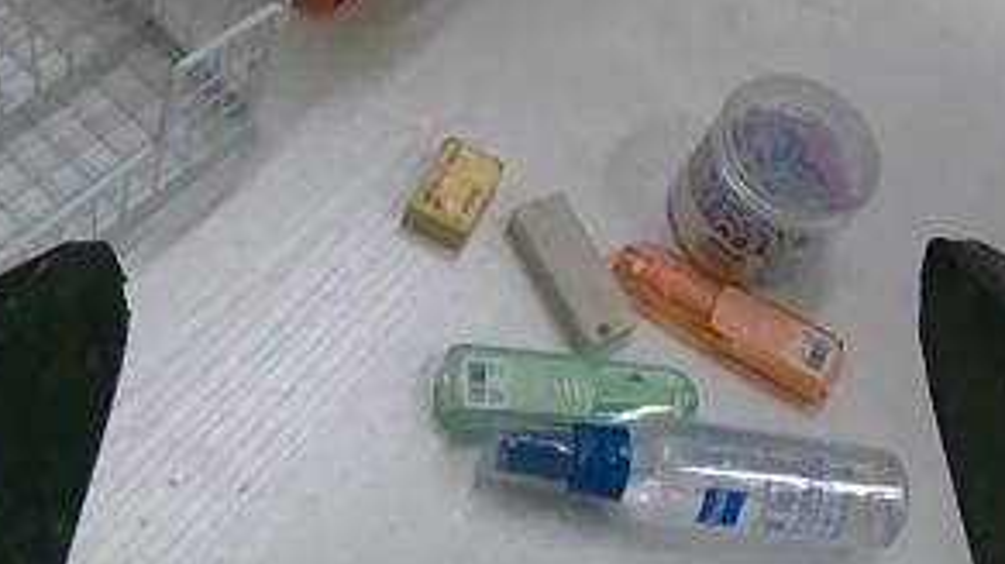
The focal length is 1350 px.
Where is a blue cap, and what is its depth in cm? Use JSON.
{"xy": [569, 459], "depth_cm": 40.6}
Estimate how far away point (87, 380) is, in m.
0.14
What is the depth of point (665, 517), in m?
0.41
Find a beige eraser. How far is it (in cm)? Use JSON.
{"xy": [573, 263], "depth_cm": 45.6}
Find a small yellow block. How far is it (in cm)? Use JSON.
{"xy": [456, 187], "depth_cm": 45.5}
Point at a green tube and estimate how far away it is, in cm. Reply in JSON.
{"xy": [562, 386], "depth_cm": 42.7}
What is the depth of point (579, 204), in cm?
48.1
